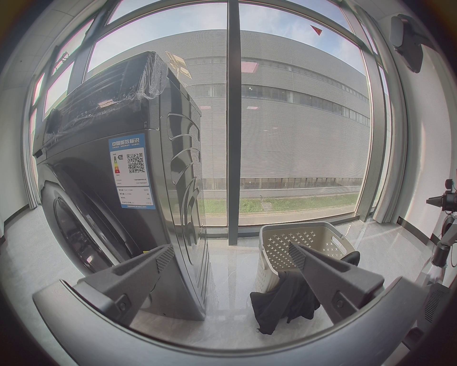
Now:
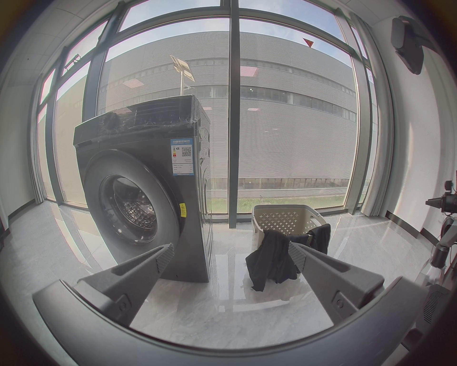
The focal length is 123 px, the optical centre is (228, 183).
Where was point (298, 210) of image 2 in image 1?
[316, 229]
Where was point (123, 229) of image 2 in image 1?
[93, 261]
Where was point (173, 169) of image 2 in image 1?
[120, 196]
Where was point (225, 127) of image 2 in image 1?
[223, 126]
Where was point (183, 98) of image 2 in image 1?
[133, 59]
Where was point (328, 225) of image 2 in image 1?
[358, 253]
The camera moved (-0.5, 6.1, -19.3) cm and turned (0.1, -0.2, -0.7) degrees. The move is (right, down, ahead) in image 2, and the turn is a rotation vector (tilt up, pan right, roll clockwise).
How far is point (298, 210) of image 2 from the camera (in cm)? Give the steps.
Match in image 1: (316, 229)
Lens distortion: too large to triangulate
Depth ≈ 69.5 cm
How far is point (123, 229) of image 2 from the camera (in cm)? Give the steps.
Match in image 1: (93, 261)
Lens distortion: too large to triangulate
Depth ≈ 43.8 cm
